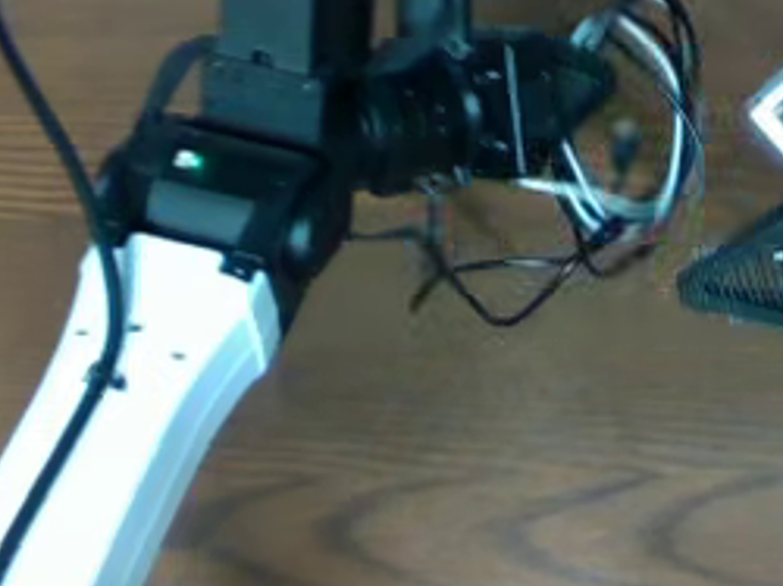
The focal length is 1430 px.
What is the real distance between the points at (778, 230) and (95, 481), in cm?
37.1
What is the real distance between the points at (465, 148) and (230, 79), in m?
0.121
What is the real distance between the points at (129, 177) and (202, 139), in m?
0.031
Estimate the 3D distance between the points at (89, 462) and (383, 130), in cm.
20.7
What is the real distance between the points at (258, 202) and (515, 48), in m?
0.153
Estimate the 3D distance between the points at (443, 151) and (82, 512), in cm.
24.6
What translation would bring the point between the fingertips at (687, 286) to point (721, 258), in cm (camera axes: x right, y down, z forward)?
1.6, -1.4, -2.0
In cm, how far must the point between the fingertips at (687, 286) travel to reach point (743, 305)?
3.3
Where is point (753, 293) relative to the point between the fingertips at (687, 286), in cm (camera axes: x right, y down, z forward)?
3.4, 0.3, -0.8
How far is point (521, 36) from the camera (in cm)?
62.0
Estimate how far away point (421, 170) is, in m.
0.633
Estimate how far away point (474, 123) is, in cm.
63.5
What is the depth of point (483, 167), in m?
0.651
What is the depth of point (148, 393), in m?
0.474
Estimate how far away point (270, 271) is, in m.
0.516
